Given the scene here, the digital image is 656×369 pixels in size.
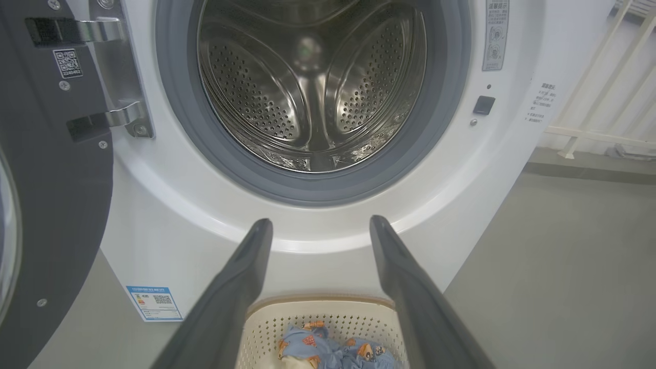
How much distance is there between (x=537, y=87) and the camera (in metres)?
0.288

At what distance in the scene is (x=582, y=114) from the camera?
1.288m

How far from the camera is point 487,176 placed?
1.171ft

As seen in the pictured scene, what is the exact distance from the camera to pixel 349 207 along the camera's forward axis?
386 millimetres

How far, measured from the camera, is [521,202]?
1090 millimetres

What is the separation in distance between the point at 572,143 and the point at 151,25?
191.1 cm

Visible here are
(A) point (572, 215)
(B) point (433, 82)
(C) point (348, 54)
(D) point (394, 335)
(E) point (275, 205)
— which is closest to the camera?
(B) point (433, 82)

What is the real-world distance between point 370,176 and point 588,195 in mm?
1523

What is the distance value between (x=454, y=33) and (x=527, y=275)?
30.24 inches

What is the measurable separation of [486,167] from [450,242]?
14.7 centimetres

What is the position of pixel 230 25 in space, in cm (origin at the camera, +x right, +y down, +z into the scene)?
(-20.7, -36.5, 51.5)

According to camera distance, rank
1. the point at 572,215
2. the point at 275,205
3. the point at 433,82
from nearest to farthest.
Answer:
the point at 433,82, the point at 275,205, the point at 572,215

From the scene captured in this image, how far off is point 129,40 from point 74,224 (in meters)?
0.181

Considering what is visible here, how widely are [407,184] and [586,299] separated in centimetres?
75.4

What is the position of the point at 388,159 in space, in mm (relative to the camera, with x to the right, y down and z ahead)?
(84, -56, 356)

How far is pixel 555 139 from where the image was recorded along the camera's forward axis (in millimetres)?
1422

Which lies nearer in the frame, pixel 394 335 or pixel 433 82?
pixel 433 82

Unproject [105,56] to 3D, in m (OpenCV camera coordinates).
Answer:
(-0.209, -0.133, 0.222)

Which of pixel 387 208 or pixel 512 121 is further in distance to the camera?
pixel 387 208

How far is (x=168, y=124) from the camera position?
0.927ft

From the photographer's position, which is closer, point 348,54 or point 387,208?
point 387,208

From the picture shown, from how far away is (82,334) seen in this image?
0.454 metres

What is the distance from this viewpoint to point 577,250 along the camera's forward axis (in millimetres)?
856
